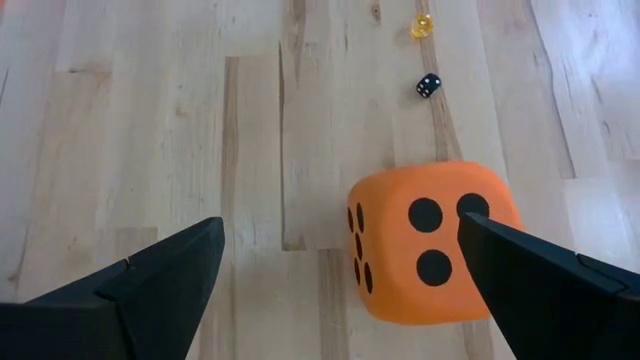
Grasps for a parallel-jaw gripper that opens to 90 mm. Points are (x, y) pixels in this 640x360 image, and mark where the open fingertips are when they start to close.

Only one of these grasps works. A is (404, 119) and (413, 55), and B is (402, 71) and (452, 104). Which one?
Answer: B

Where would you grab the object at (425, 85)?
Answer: [[408, 74], [445, 101]]

